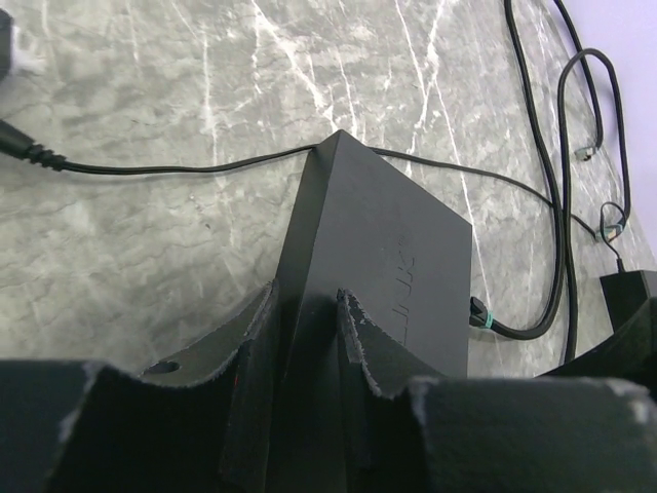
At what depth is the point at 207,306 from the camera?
0.146 meters

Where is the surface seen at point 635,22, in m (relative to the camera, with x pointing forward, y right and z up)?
(0.504, 0.390, 0.287)

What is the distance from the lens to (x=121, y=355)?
0.412 feet

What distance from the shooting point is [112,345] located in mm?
125

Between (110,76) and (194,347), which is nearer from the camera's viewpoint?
(194,347)

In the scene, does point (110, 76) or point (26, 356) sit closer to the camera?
point (26, 356)

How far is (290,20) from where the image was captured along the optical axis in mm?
212

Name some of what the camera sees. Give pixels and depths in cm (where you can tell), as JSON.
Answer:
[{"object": "switch", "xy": [380, 267], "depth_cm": 16.9}, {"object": "thin black cable", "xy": [154, 171]}, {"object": "black adapter", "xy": [629, 293], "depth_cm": 37.8}]

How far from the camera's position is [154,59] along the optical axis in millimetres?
158

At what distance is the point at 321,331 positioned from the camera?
0.472 feet

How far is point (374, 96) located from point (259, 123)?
9.1 cm

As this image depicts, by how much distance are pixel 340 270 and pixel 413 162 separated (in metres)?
0.122

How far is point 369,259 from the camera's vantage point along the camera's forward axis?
166 mm

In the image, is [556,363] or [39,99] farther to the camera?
[556,363]

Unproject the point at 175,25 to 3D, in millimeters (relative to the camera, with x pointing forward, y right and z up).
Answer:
(167, -64, 94)

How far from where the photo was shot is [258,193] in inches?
6.79

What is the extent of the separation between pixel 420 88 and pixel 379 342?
0.762ft
